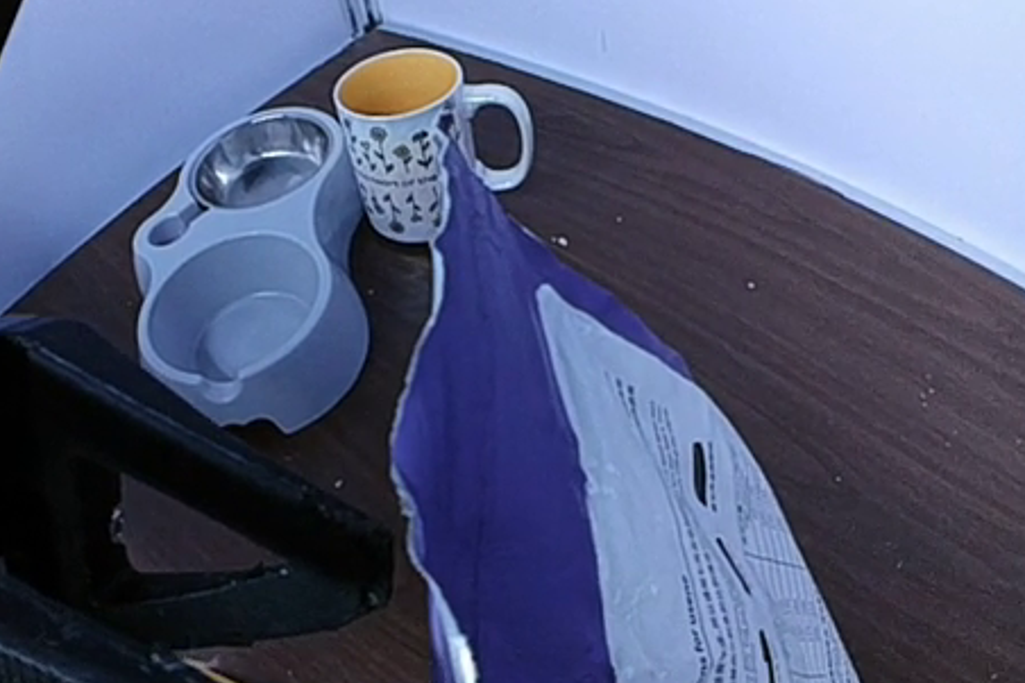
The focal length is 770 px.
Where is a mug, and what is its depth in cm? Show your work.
Pixel: (411, 85)
Opposite edges: (351, 162), (530, 111)
Span in pixels = sqrt((530 - 351)^2 + (162 - 111)^2) = 186 px
Real span: about 12.6 cm
Depth = focal length * real span / span in pixels = 770 * 12.6 / 186 = 52.2 cm
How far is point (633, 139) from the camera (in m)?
0.606
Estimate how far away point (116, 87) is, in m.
0.640
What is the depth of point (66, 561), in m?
0.131
